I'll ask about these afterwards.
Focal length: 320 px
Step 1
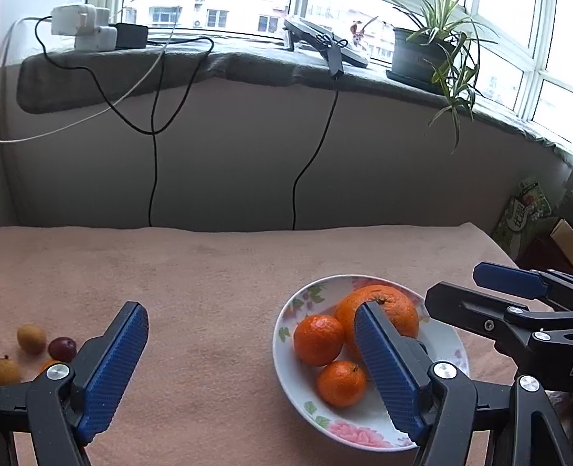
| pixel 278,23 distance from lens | 41.9 inches. |
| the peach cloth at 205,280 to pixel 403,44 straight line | 22.9 inches. |
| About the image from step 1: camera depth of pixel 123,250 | 12.5 inches. |
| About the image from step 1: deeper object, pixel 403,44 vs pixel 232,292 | Pixel 403,44. |
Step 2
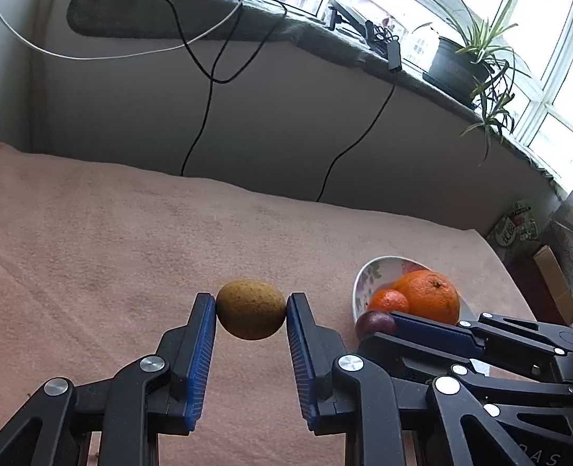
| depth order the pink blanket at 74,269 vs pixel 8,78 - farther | Pixel 8,78. |
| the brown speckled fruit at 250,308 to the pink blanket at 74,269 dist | 6.8 inches. |
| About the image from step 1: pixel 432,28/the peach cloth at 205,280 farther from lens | Pixel 432,28. |
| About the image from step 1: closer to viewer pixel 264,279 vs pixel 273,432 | Pixel 273,432. |
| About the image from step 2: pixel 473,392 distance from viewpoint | 3.6 inches. |
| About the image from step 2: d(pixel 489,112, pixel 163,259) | 22.1 inches. |
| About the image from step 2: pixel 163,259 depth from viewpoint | 9.9 inches. |
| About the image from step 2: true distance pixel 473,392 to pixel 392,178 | 21.8 inches. |
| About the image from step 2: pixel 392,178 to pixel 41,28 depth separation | 13.1 inches. |
